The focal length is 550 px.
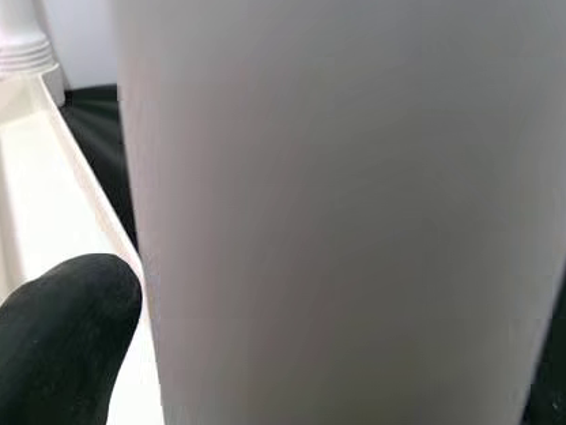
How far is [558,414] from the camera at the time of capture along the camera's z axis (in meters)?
0.074

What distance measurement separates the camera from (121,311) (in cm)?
8.0

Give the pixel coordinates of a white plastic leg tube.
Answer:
(358,196)

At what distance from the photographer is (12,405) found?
5.9cm

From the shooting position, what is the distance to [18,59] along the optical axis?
44.6cm

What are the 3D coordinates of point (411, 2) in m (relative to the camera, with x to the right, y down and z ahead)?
(0.009, -0.014, 0.038)

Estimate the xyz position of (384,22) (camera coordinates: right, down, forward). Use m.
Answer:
(0.007, -0.013, 0.038)

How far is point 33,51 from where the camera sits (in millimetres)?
444

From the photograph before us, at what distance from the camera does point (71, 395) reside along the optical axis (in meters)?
0.067

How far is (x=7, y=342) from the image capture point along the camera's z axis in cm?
6.4

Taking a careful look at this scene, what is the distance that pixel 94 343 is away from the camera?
0.241 ft
